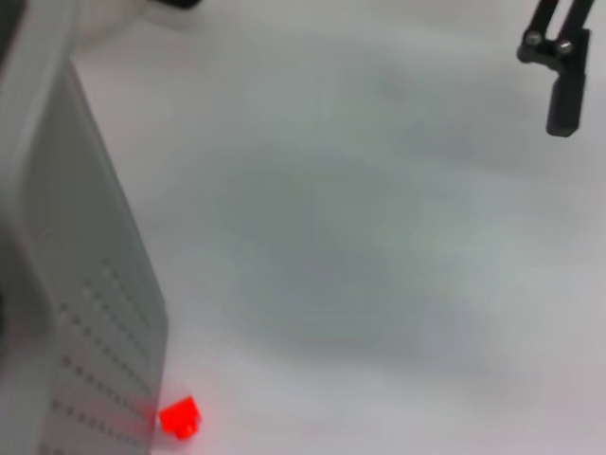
How far away from the viewer does the surface at (272, 264) sit? In m, please. No need to be exact. Reply in plain English. Its depth is about 0.30 meters.
In this image, is the surface at (103, 358) over 0.1 meters away from the camera? Return a boolean. true
what's the real distance the surface at (413, 414) to the surface at (294, 170)
In m, please. No need to be exact. Reply in plain English. Looks like 0.14 meters.
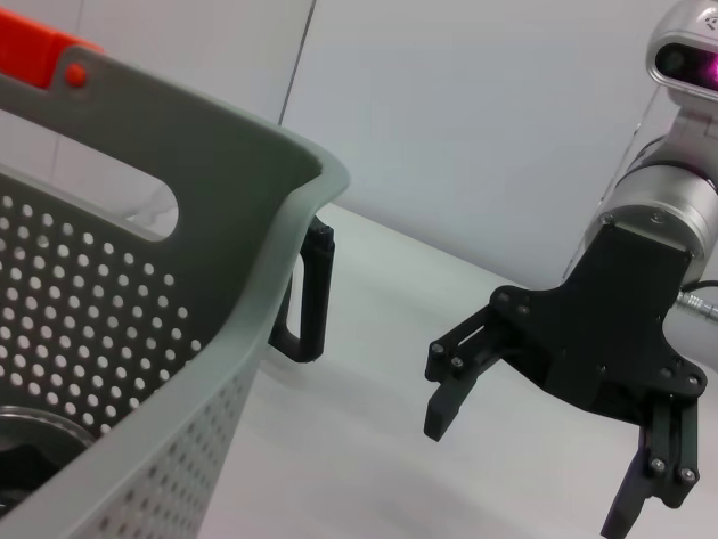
How far away from the viewer does the surface at (316, 470) sit? In m, please. No need to be exact. Reply in plain English. Its depth is about 0.40 meters.
In this image, is the surface at (480, 401) over 0.86 meters away from the camera? Return a boolean. false
what's the real distance the surface at (572, 199) to the surface at (577, 107)
In m, please. No need to be exact. Reply in plain English. Looks like 0.10 meters.
